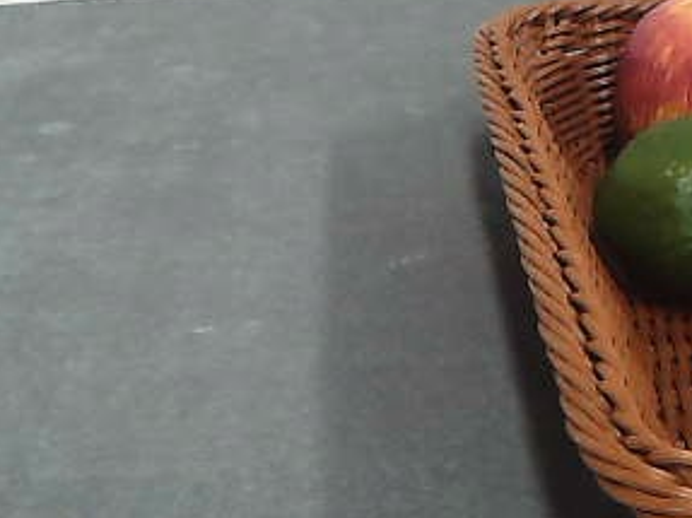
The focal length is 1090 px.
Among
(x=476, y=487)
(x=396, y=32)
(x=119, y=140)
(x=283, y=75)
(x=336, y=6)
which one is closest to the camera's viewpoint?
(x=476, y=487)

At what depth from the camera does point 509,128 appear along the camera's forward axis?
1.172 feet

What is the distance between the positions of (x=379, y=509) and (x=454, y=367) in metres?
0.067

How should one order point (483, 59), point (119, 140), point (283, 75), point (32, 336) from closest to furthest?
point (32, 336)
point (483, 59)
point (119, 140)
point (283, 75)

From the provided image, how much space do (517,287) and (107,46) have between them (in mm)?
355

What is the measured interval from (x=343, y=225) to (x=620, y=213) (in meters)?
0.127

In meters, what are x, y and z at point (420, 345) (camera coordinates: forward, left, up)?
(0.355, -0.024, -0.028)

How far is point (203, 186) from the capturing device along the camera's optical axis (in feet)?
1.527

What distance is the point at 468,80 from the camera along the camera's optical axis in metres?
0.548

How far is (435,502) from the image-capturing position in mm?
293

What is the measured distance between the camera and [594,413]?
0.757 feet

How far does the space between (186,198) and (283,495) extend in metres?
0.189

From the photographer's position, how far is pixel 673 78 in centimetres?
37.2

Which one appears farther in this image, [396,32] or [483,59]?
[396,32]

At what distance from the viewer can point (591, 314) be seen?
0.260 m

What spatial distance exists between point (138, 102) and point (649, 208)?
31.0 centimetres

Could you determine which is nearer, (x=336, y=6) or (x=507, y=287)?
(x=507, y=287)

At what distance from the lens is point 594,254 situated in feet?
1.077

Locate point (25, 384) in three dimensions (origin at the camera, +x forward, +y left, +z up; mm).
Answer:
(350, 105, -41)

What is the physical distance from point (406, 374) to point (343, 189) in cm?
13.0

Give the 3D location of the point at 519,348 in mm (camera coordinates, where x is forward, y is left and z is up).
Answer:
(352, -55, -29)

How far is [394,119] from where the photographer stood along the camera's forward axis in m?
0.512
